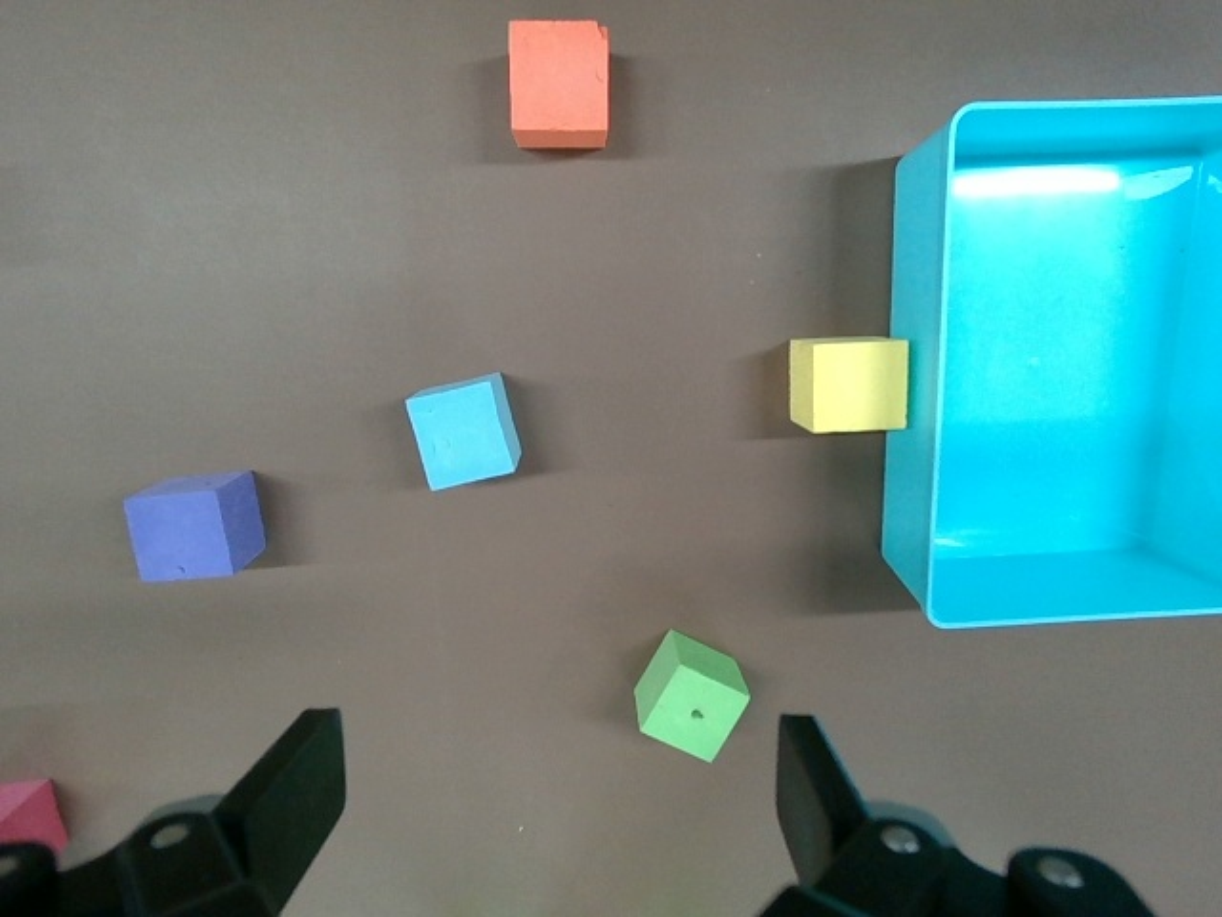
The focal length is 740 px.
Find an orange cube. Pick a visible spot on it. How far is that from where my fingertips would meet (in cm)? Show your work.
Where the fingertips would meet: pixel (567, 730), depth ~ 16.4 cm
Orange cube: pixel (558, 58), depth ~ 43.7 cm
Forward = object depth - fingertip depth = 43.7 - 16.4 = 27.3 cm
Right of the fingertips ~ -2.3 cm
Down from the fingertips ~ -30.0 cm
Straight-line distance = sqrt(forward**2 + right**2 + down**2) = sqrt(27.3**2 + (-2.3)**2 + (-30.0)**2) = 40.6 cm
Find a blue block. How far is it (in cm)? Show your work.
Location: (468, 444)
Edges: (452, 385), (476, 479)
Size in the image = sqrt((476 - 452)**2 + (479 - 385)**2) = 97 px
Physical size ~ 6.3 cm
Depth = focal length * physical size / size in the image = 740 * 6.3 / 97 = 48.1 cm
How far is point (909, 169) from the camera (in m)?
0.488
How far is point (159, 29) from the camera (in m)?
0.477
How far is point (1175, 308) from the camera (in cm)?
53.8
